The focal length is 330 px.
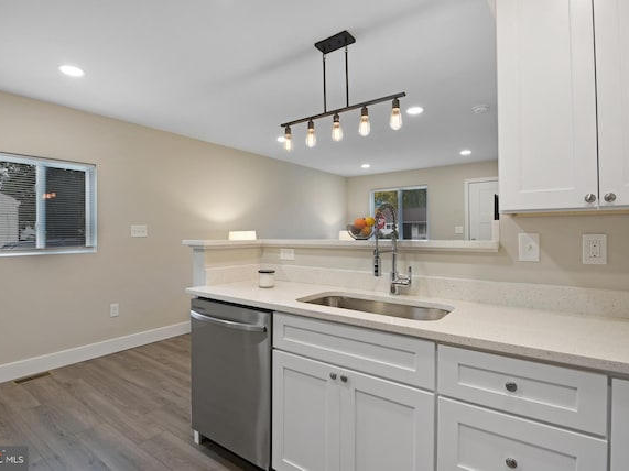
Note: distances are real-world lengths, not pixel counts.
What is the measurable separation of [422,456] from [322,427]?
1.45 feet

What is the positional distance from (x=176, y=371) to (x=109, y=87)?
2575 millimetres

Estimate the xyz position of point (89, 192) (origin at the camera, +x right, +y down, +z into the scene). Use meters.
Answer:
(-2.32, -0.45, 3.36)

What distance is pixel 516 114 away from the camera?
134cm

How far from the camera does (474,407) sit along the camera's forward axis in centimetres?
112

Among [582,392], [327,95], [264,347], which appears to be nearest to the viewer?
[582,392]

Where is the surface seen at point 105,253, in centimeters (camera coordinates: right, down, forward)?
(-220, 19, 342)

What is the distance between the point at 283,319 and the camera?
1.59 m

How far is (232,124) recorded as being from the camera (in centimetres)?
387

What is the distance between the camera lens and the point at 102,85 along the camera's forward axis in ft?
9.01

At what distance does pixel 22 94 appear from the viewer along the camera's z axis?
113 inches

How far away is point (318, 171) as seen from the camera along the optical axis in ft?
22.2

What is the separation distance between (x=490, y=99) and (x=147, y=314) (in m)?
4.29

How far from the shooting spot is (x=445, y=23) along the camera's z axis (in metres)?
2.08

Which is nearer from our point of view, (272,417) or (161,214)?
(272,417)

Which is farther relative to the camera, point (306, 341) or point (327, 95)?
point (327, 95)

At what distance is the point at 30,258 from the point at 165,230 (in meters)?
1.31

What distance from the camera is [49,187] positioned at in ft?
10.1

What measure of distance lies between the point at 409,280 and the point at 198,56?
2117 mm

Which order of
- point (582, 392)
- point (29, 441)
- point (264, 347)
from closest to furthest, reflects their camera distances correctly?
point (582, 392) → point (264, 347) → point (29, 441)

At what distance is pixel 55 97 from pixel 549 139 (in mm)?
3759

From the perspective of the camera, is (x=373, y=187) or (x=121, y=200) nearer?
(x=121, y=200)

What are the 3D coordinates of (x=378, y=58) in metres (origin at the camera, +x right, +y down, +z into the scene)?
(0.47, -1.31, 2.47)
